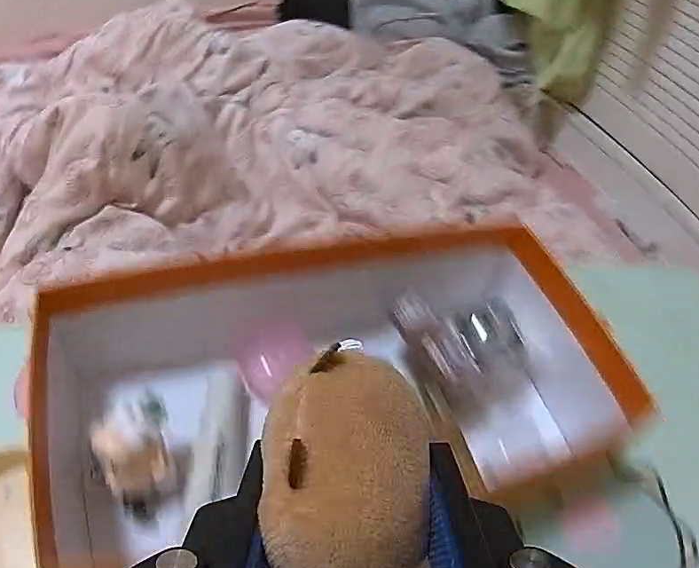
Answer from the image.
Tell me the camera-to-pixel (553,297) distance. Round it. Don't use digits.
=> Ten inches
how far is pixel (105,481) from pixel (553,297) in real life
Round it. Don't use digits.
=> Nine inches
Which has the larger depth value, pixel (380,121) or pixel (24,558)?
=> Pixel (380,121)
